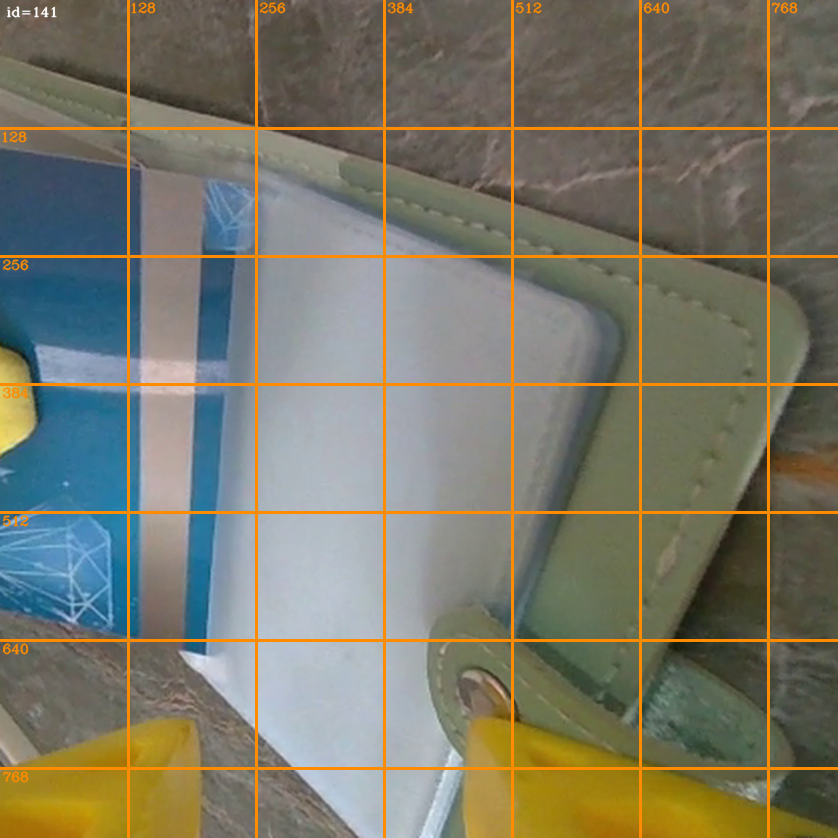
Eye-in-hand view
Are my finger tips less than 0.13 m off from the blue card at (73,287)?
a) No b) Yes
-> b
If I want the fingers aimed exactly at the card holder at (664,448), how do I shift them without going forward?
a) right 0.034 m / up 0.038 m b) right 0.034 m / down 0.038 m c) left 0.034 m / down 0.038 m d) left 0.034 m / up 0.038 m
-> a
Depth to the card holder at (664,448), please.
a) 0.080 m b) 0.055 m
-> a
